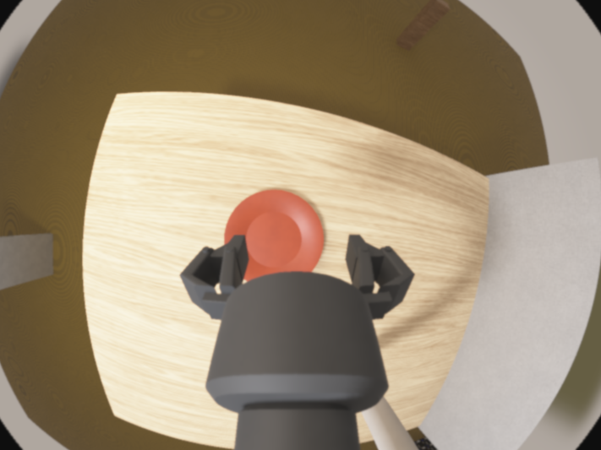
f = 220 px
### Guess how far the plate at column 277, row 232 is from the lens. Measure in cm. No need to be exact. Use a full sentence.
In camera coordinates, the plate at column 277, row 232 has a depth of 41 cm.

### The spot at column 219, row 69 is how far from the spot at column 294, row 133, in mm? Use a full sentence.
The real-world distance between the spot at column 294, row 133 and the spot at column 219, row 69 is approximately 1258 mm.

